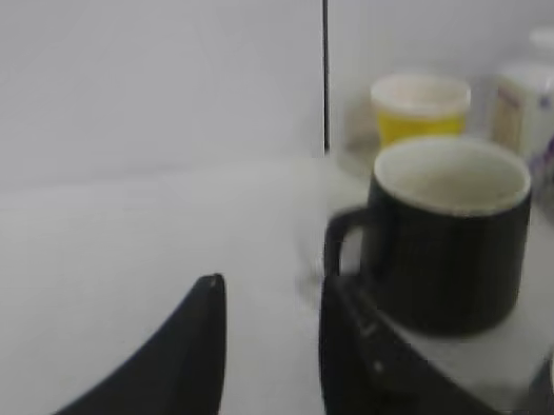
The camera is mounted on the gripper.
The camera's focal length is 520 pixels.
[INFO] depth of pixel 59,26 (m): 0.395
[INFO] measured depth of pixel 462,2 (m): 0.436
[INFO] pixel 11,38 or pixel 413,311 in front: pixel 413,311
[INFO] depth at pixel 111,238 (m): 0.395
[INFO] estimated 3D distance, pixel 111,238 to pixel 439,308 (m): 0.242
